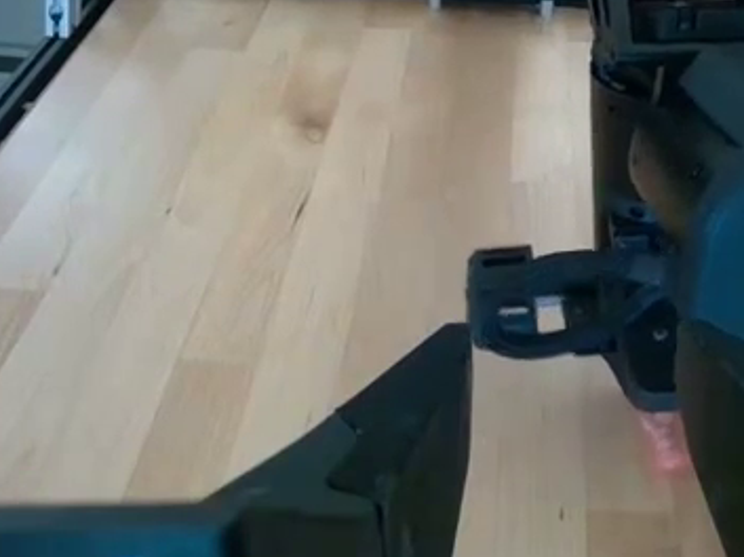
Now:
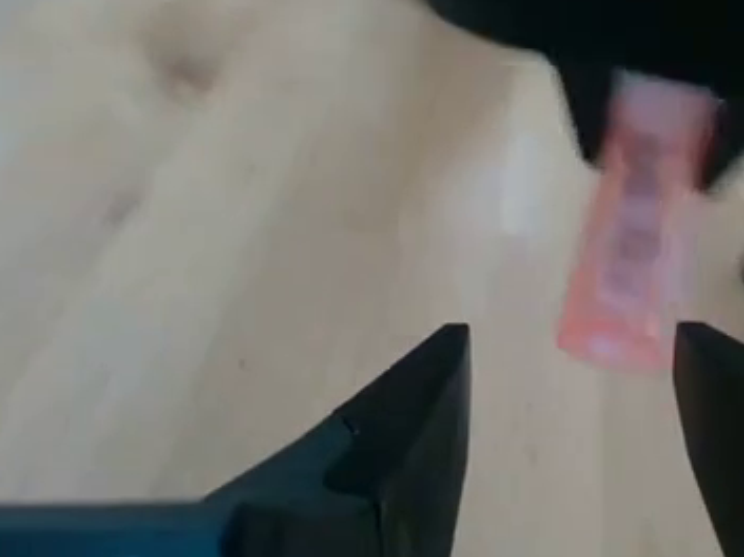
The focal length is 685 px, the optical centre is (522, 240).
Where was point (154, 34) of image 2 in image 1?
[289, 103]
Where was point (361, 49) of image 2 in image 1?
[412, 80]
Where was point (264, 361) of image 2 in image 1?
[389, 273]
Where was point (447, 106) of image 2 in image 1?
[472, 106]
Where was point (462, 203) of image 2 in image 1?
[487, 168]
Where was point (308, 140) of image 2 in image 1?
[390, 149]
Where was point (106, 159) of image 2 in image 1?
[285, 184]
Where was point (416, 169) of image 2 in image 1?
[456, 153]
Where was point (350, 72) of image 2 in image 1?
[408, 98]
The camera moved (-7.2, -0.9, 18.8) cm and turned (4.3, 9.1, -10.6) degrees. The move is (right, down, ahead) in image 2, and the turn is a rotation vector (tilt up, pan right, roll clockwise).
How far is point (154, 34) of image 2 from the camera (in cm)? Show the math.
Same point in image 1: (289, 103)
Lens distortion: small
With the camera's turn undone = (289, 103) rotated by (-4.3, -9.1, 10.6) degrees = (192, 96)
Shift in y = 96 - 34 = 62 px
Pixels from centre = 96 - 240 = -144 px
Depth = (focal length * move down - pixels from centre * move ahead) / shift = (685 * (-0.9) - (-144) * 18.8) / 62 = (-616.5 - (-2707.2)) / 62 = 2090.7 / 62 = 33.7 cm
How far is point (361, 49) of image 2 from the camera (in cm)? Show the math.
Same point in image 1: (412, 80)
Lens distortion: small
With the camera's turn undone = (412, 80) rotated by (-4.3, -9.1, 10.6) degrees = (328, 101)
Shift in y = 101 - 49 = 52 px
Pixels from centre = 101 - 240 = -139 px
Depth = (focal length * move down - pixels from centre * move ahead) / shift = (685 * (-0.9) - (-139) * 18.8) / 52 = (-616.5 - (-2613.2)) / 52 = 1996.7 / 52 = 38.4 cm
